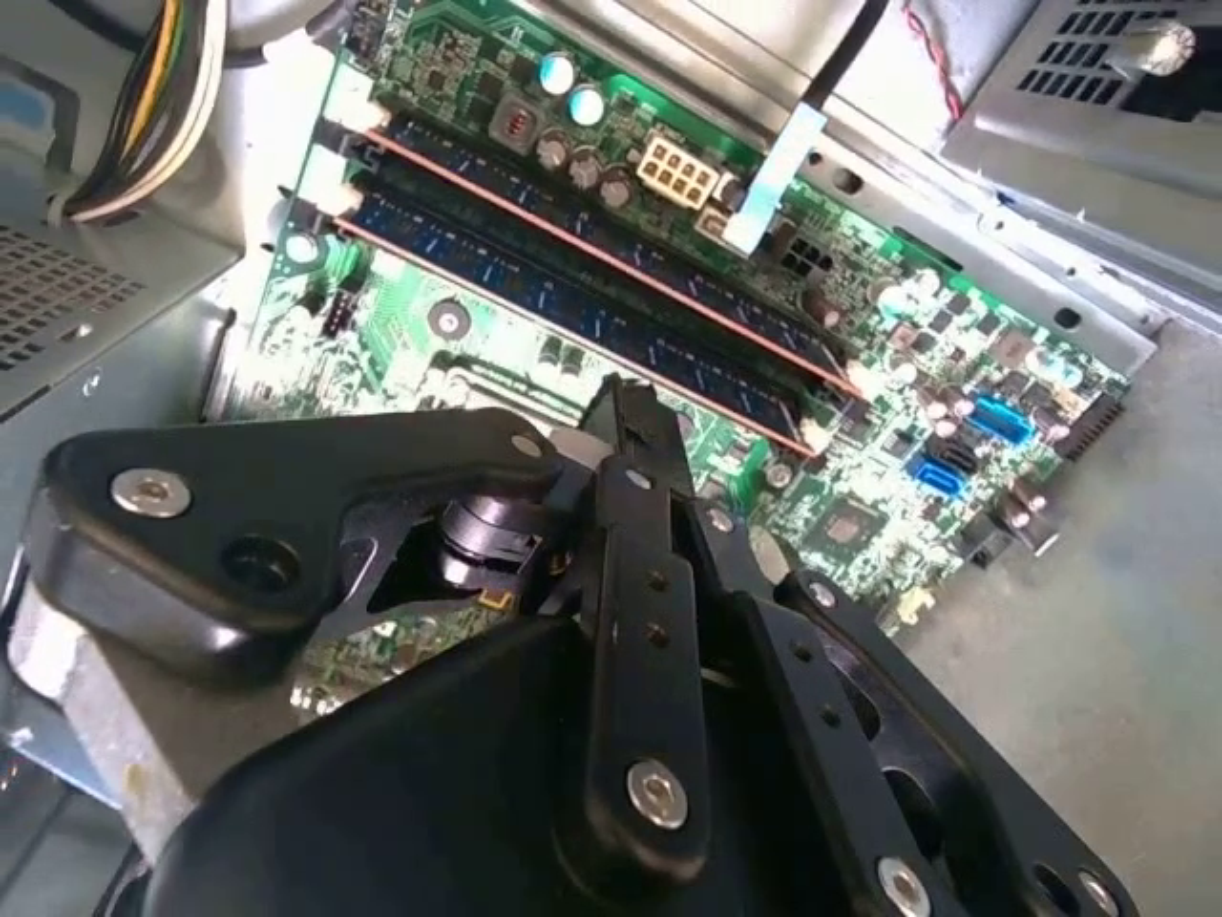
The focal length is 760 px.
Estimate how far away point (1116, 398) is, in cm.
23.2
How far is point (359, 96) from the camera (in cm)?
18.6
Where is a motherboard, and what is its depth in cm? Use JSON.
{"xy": [503, 239], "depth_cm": 20.0}
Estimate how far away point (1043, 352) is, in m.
0.224
